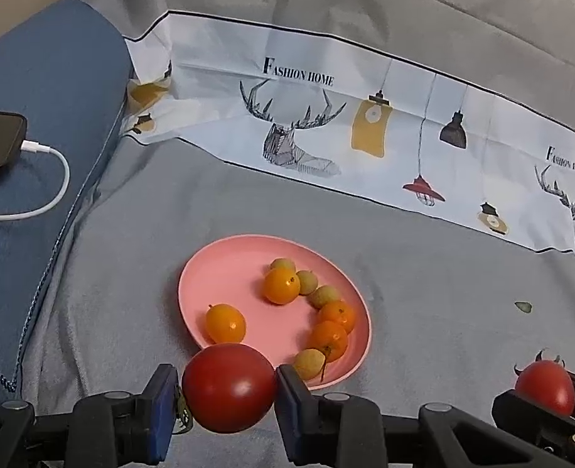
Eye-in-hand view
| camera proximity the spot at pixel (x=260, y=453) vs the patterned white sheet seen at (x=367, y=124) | The spot at pixel (x=260, y=453). |
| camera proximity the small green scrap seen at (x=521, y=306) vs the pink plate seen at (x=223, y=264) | The pink plate. |
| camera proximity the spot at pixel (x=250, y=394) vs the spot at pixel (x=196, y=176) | The spot at pixel (x=250, y=394). |
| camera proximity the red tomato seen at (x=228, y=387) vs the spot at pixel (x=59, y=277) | The red tomato seen at (x=228, y=387). |
